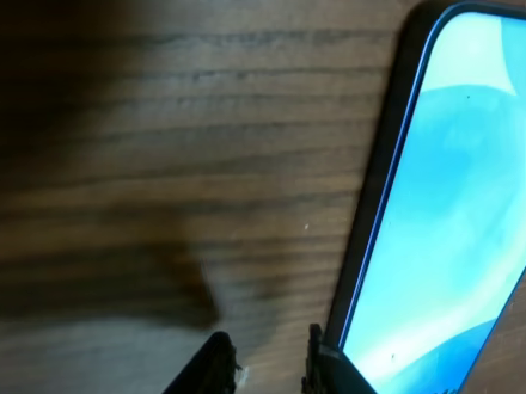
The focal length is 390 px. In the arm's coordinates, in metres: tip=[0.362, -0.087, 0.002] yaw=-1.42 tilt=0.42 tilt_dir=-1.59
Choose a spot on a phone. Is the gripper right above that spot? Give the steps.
Phone: at (511, 77)
Spot straight below the gripper: (254, 316)
Error right in the picture ≈ 0.060 m
Error up in the picture ≈ 0.061 m
Picture right, in the arm's axes = (cos(yaw), sin(yaw)) = (cos(-1.42), sin(-1.42)) = (0.150, -0.989)
Picture up, in the arm's axes = (-sin(yaw), cos(yaw)) = (0.989, 0.150)
Move = error right * picture right + error up * picture up = 0.060 * (0.150, -0.989) + 0.061 * (0.989, 0.150) = (0.069, -0.050) m
Goal = tip + move = (0.362, -0.087) + (0.069, -0.050) = (0.431, -0.137) m
Length of the move = sqrt(0.069^2 + (-0.050)^2) = 0.085 m
Lined up (within 0.02 m)? 0.085 >= 0.02, so no
